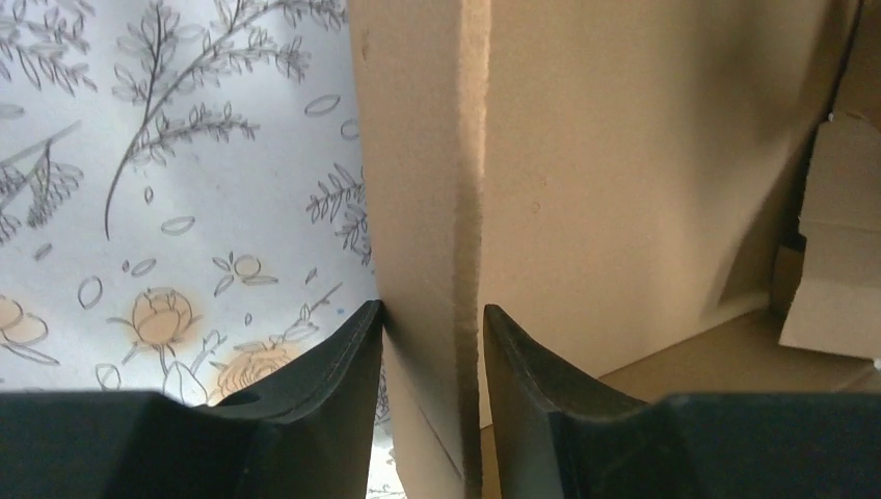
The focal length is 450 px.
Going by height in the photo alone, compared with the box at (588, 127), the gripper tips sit lower.
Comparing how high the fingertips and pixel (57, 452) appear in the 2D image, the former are higher.
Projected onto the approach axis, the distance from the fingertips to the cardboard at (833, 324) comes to 4.2 cm.
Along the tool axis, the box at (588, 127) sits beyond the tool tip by 6.3 cm.
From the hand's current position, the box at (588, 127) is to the right.
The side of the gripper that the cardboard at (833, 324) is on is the right.
